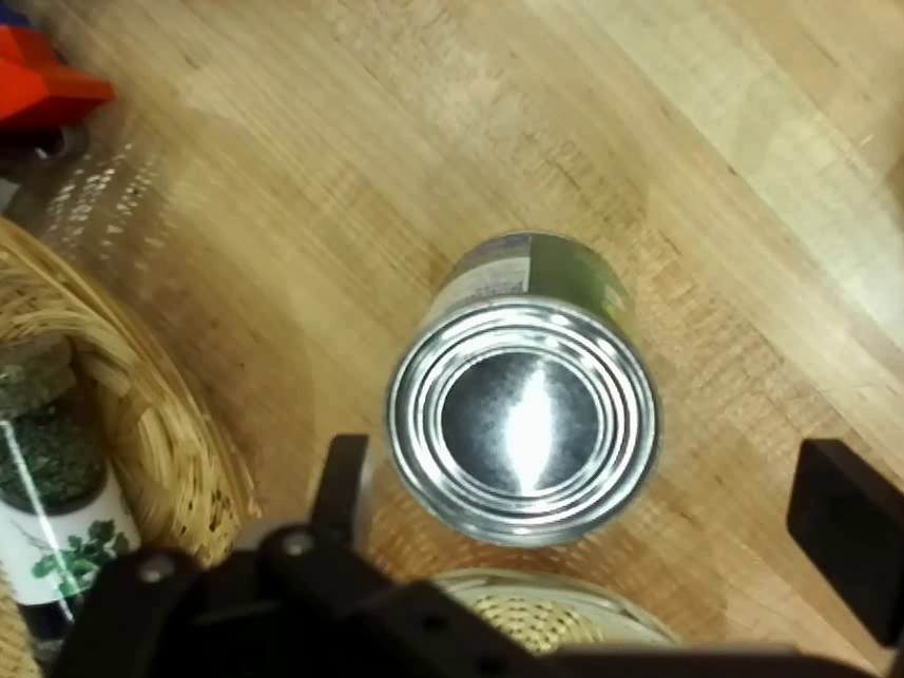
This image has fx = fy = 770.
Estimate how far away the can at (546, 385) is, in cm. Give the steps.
Physical span ≈ 6.2 cm
Edge pixels: (385, 435), (638, 357)
Apparent span = sqrt((638 - 385)^2 + (435 - 357)^2) = 265 px
Depth = focal length * physical span / apparent span = 770 * 6.2 / 265 = 18.0 cm
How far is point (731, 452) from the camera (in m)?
0.261
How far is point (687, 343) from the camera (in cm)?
24.8
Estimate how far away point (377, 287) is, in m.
0.258
